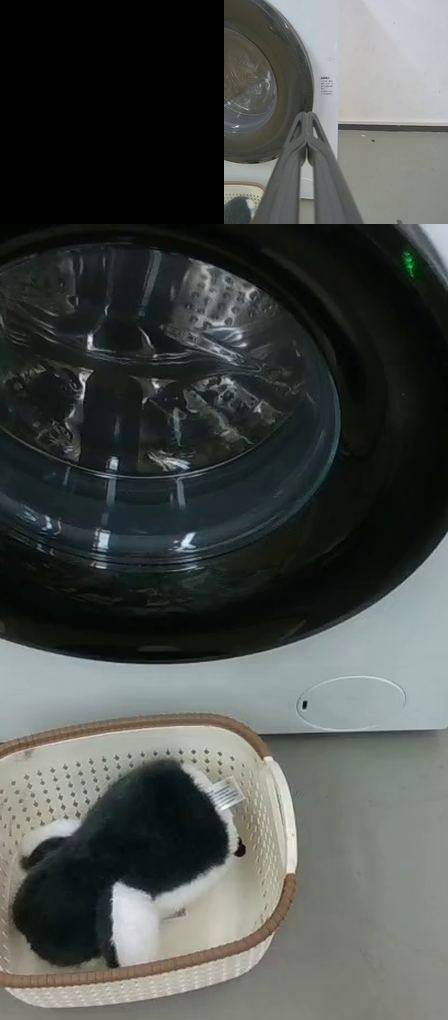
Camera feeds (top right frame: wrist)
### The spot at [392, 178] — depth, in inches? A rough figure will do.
I'd say 30 in.

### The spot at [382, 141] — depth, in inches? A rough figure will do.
I'd say 39 in.

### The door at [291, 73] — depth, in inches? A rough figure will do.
I'd say 14 in.

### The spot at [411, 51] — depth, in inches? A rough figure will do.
I'd say 34 in.

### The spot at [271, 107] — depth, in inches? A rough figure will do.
I'd say 18 in.

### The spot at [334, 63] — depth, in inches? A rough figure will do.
I'd say 15 in.

